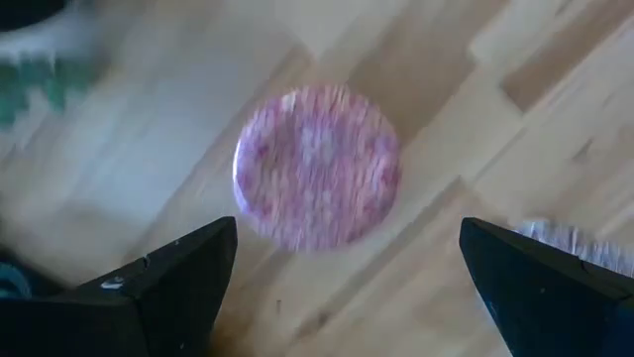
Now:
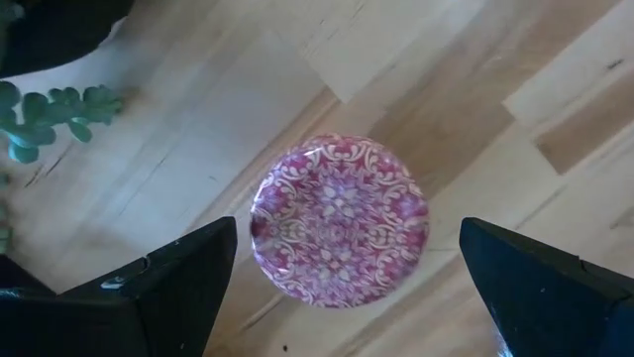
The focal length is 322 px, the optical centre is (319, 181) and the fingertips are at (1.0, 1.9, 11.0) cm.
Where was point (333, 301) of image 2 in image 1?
[318, 243]
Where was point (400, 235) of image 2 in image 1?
[377, 173]
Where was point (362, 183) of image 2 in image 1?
[337, 124]
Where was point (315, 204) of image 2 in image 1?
[295, 148]
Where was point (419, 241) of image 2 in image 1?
[395, 178]
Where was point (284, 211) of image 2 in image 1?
[266, 158]
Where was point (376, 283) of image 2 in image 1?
[358, 220]
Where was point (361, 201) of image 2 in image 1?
[338, 141]
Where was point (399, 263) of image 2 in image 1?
[378, 199]
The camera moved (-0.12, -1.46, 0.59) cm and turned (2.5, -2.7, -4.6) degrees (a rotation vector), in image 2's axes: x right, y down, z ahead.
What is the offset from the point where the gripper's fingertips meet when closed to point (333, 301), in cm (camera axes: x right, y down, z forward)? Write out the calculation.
Match in image 1: (318, 243)
Lens distortion: small
With the camera's turn undone = (318, 243) rotated by (-2.5, 2.7, 4.6) degrees = (328, 258)
Parallax in y = 258 − 301 = -43 px
Pixels from centre = 258 − 181 = 77 px
Depth = (focal length × move down − pixels from centre × move ahead) ÷ parallax = (322 × (-1.46) − 77 × 0.59) ÷ (-43) = (-470.12 − 45.43) ÷ (-43) = -515.55 ÷ (-43) = 12.0 cm
Right of the camera = (x − centre x) × depth ÷ focal length = (333 − 319) × 12.0 ÷ 322 = 0.5 cm
Down from the camera = (y − centre y) × depth ÷ focal length = (301 − 181) × 12.0 ÷ 322 = 4.5 cm
Offset = (right, down, depth) − fingertips = (0.5, 4.5, 12.0) − (1.0, 1.9, 11.0) = (-0.5, 2.6, 1.0) cm
Between the fingers? no
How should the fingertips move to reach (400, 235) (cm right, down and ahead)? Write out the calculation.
Match in image 1: (377, 173)
Lens distortion: small
With the camera's turn undone = (377, 173) rotated by (-2.5, 2.7, 4.6) degrees = (393, 192)
Parallax in y = 192 − 235 = -43 px
Pixels from centre = 192 − 181 = 11 px
Depth = (focal length × move down − pixels from centre × move ahead) ÷ parallax = (322 × (-1.46) − 11 × 0.59) ÷ (-43) = (-470.12 − 6.49) ÷ (-43) = -476.61 ÷ (-43) = 11.1 cm
Right of the camera = (x − centre x) × depth ÷ focal length = (400 − 319) × 11.1 ÷ 322 = 2.8 cm
Down from the camera = (y − centre y) × depth ÷ focal length = (235 − 181) × 11.1 ÷ 322 = 1.9 cm
Offset = (right, down, depth) − fingertips = (2.8, 1.9, 11.1) − (1.0, 1.9, 11.0) = (1.8, 0.0, 0.1) cm
Between the fingers? yes
